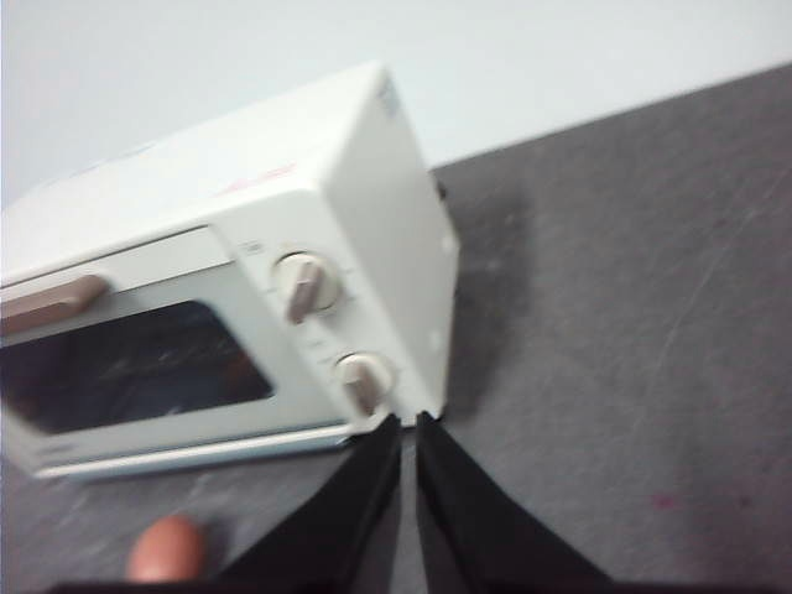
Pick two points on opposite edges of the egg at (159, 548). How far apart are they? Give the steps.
Actual size ≈ 4.3 cm
Edges: (133, 550), (204, 546)
Size in the image = √((204 − 133)² + (550 − 546)²) = 71 px
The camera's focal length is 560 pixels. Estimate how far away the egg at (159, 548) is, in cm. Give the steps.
Distance = focal length × actual size / size in the image = 560 × 4.3 / 71 = 33.9 cm
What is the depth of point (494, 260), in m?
0.519
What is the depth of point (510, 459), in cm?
34.5
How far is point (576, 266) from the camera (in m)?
0.467
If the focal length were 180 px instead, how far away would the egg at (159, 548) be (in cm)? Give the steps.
Distance = focal length × actual size / size in the image = 180 × 4.3 / 71 = 10.9 cm
